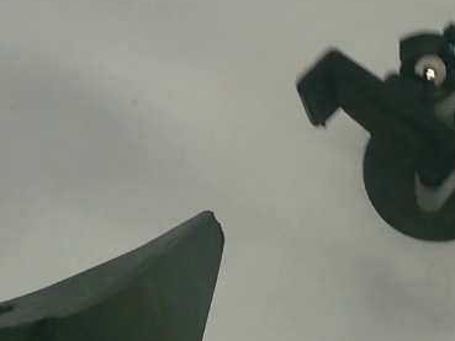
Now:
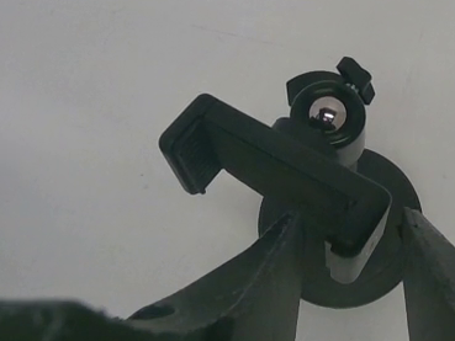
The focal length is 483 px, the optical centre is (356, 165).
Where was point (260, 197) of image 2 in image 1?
[368, 134]
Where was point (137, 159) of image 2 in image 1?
[269, 91]
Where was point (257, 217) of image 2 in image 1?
[363, 150]
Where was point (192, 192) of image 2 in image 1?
[316, 125]
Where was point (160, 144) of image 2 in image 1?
[297, 86]
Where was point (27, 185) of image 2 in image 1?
[184, 104]
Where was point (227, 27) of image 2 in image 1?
out of view
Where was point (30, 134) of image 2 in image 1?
[187, 63]
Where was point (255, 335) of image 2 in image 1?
on the gripper
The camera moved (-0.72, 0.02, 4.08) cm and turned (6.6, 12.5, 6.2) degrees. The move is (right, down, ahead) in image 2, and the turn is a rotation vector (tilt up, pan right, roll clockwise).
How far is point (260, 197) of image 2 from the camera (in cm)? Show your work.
Match in image 1: (368, 134)
Lens distortion: small
Corrected for the turn = (368, 134) rotated by (-6.6, -12.5, -6.2) degrees = (261, 194)
Shift in y = 194 − 197 = -3 px, too small to triangulate
Depth by eye ≈ 34.3 cm
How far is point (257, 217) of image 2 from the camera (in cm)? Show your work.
Match in image 1: (363, 150)
Lens distortion: small
Corrected for the turn = (363, 150) rotated by (-6.6, -12.5, -6.2) degrees = (258, 211)
Shift in y = 211 − 217 = -6 px, too small to triangulate
Depth by eye ≈ 33.7 cm
